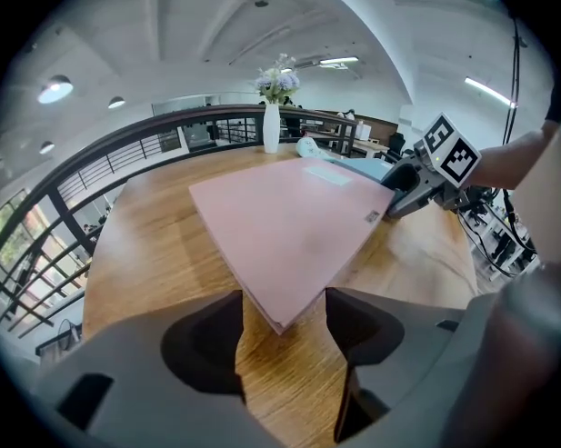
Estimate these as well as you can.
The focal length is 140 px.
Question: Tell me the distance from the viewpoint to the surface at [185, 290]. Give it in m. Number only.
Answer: 0.135

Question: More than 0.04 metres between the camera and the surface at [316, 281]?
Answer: yep

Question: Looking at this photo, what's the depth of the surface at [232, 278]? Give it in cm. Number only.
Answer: 15.4

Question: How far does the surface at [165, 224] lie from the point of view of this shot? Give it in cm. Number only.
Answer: 21.6

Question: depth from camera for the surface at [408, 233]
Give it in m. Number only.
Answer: 0.229

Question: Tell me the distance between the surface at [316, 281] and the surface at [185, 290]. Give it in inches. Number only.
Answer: 5.9

